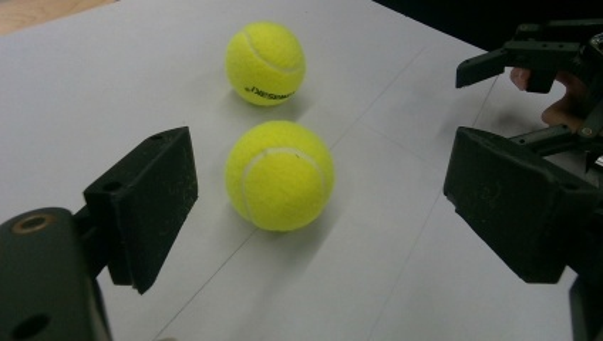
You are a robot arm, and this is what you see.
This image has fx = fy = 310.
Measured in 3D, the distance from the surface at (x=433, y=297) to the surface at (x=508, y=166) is 14.5 cm.
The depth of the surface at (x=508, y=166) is 7.5 cm.
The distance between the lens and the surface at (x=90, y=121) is 23.1 cm.
